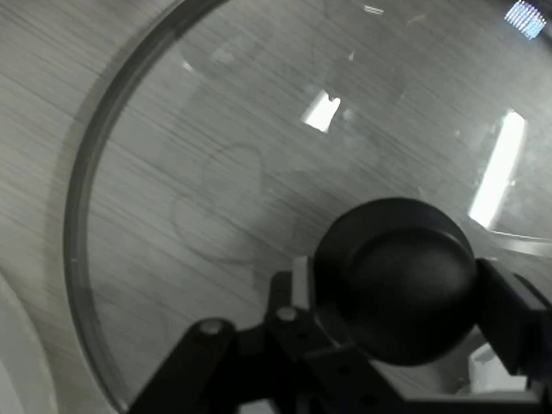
Question: If an outpainting tool extended the scene outward past the dark round knob at x=393, y=254, away from the lid at x=290, y=110, which border would grow, left or right?
Answer: right

Question: Reading this photo left to right like a line of text, which comes first, the lid at x=290, y=110 or the dark round knob at x=393, y=254?
Answer: the lid

Question: Scrolling through this picture from its upper end, which of the lid at x=290, y=110 or the dark round knob at x=393, y=254 do you come across first?
Answer: the lid

